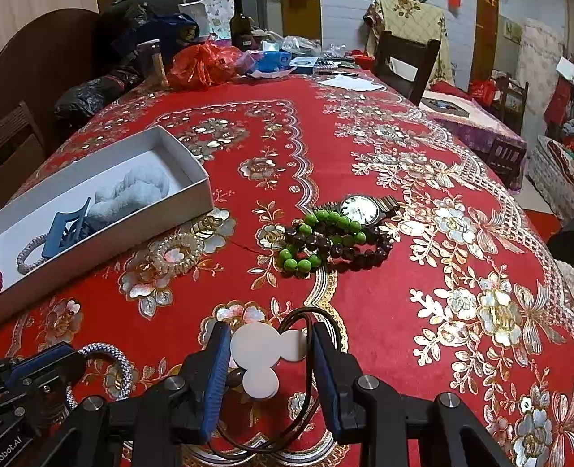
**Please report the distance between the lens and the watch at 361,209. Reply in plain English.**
About 231 millimetres from the camera.

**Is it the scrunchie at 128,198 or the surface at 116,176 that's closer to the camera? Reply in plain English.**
The scrunchie at 128,198 is in front.

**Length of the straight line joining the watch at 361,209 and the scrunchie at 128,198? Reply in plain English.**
Best guess: 200 millimetres.

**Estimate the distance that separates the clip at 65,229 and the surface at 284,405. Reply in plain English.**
Around 262 millimetres, point to point.

